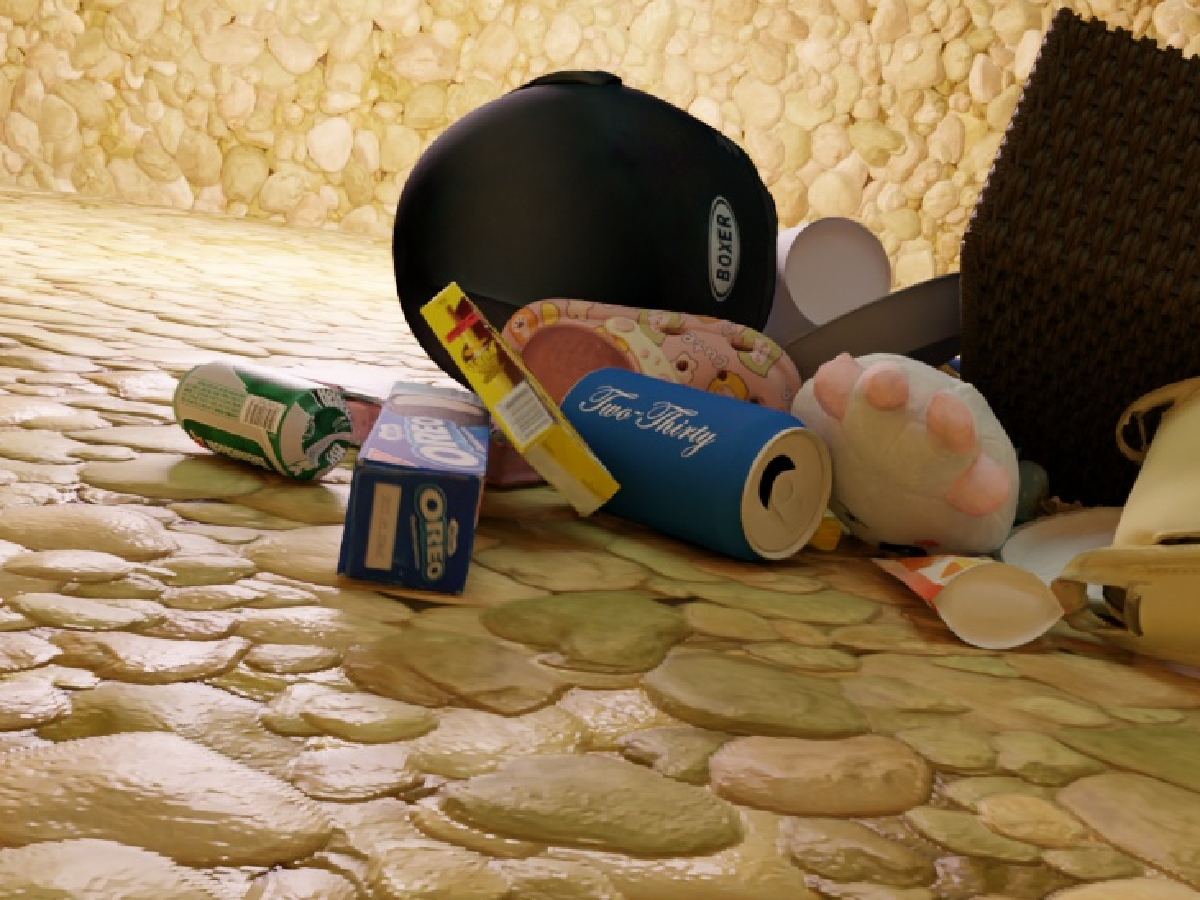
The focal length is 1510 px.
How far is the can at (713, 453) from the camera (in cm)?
80.1
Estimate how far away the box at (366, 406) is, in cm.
93.8
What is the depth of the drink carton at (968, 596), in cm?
73.6
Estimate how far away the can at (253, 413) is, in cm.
82.2
